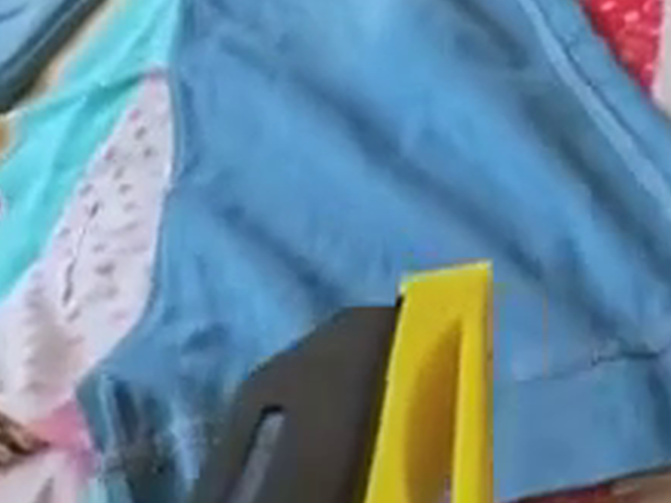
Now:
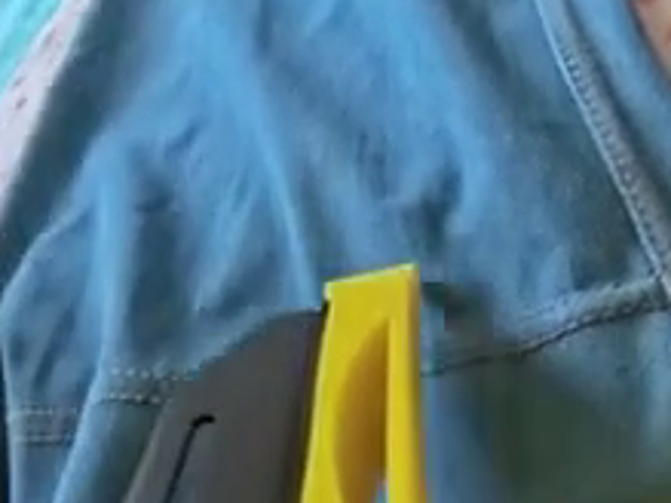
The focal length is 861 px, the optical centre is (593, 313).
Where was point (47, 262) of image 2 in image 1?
[195, 332]
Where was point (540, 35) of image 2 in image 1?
[610, 151]
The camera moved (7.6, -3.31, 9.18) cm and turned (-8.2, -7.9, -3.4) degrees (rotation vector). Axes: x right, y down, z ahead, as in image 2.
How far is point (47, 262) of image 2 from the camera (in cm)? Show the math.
Same point in image 1: (195, 332)
Lens distortion: too large to triangulate
Estimated depth ≈ 27.5 cm
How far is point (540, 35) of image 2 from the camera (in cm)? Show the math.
Same point in image 1: (610, 151)
Lens distortion: too large to triangulate
Estimated depth ≈ 24.6 cm
